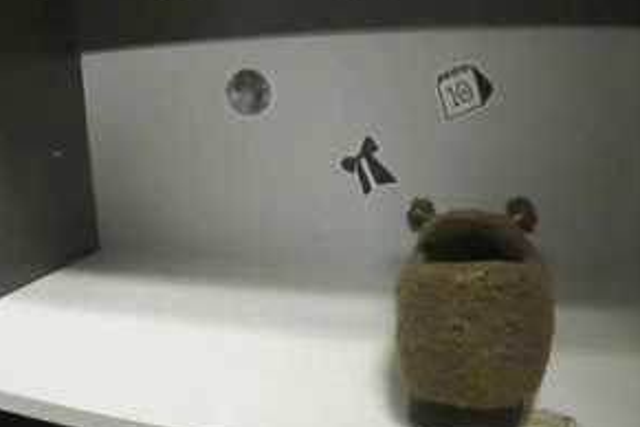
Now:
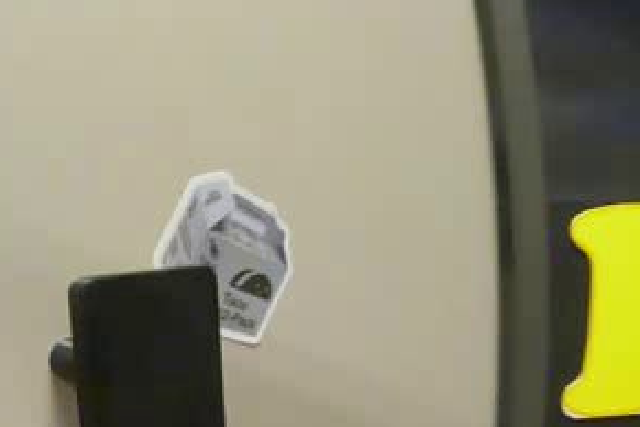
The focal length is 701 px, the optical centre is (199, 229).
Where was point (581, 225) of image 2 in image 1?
out of view
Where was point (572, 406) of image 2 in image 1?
out of view
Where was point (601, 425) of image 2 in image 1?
out of view
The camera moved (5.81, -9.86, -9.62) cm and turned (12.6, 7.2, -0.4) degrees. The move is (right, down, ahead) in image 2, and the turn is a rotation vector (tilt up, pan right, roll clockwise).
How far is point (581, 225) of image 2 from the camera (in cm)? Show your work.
In image 1: out of view, so can't triangulate
Depth by eye ≈ 87.1 cm
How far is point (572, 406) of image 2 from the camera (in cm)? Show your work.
In image 1: out of view, so can't triangulate
Depth by eye ≈ 88.3 cm
